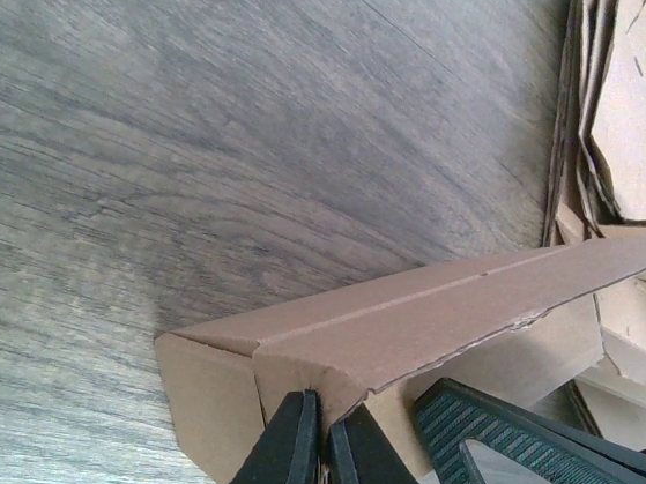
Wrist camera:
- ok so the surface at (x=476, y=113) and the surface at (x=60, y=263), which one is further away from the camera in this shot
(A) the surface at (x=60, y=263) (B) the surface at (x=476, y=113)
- B
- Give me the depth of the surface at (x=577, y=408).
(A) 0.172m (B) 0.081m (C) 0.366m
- C
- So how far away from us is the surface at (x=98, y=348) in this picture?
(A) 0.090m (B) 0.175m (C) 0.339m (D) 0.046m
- B
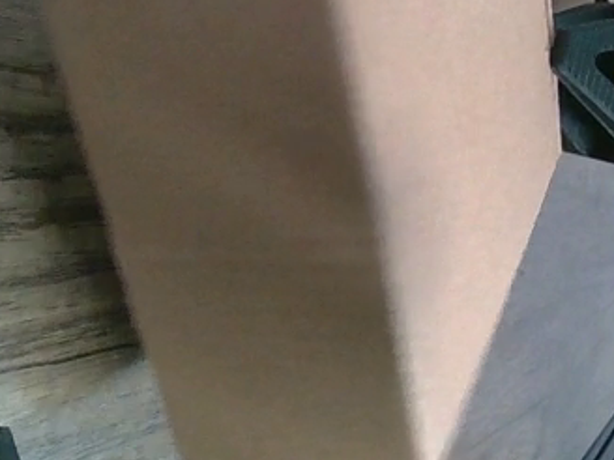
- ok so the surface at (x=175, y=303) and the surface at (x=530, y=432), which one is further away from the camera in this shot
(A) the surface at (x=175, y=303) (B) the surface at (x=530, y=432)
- B
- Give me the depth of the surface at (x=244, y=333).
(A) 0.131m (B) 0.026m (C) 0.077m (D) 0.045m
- A
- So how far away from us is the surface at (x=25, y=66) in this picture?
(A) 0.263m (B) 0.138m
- B
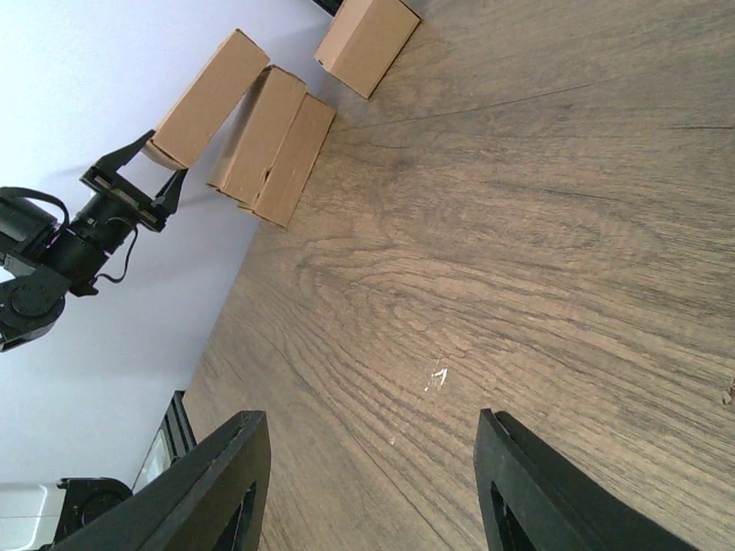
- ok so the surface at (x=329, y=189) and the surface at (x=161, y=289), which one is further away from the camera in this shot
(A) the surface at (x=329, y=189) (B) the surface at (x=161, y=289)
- B
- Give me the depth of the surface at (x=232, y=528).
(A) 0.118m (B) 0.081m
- B
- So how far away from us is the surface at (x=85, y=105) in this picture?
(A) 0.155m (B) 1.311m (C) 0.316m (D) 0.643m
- D
